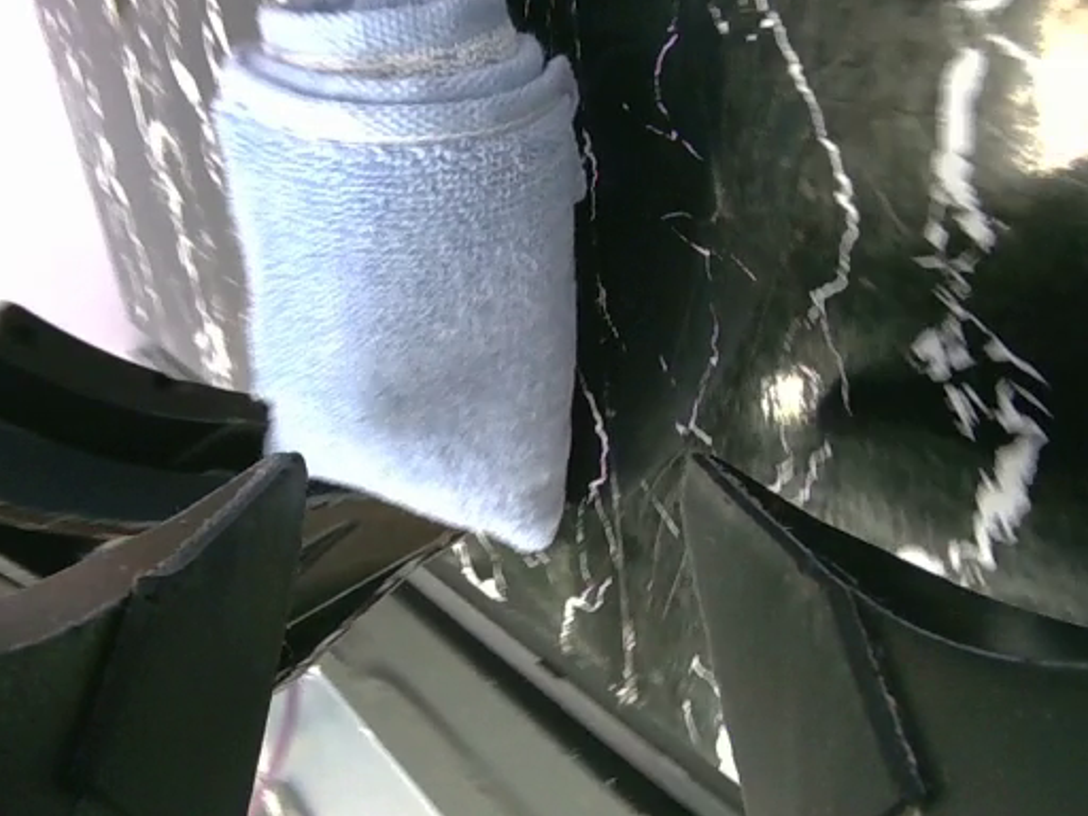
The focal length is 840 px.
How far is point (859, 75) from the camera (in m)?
0.121
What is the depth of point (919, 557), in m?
0.138
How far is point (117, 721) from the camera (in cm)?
7.8
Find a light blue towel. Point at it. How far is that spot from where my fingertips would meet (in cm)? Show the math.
Where the fingertips would meet: at (491, 474), depth ≈ 14.9 cm
Light blue towel: at (396, 128), depth ≈ 12.8 cm
Ahead = object depth − fingertip depth = 12.8 − 14.9 = -2.1 cm
Right of the fingertips ≈ -1.4 cm
Down from the fingertips ≈ -5.6 cm
Straight-line distance = √(ahead² + right² + down²) = √((-2.1)² + (-1.4)² + (-5.6)²) = 6.1 cm
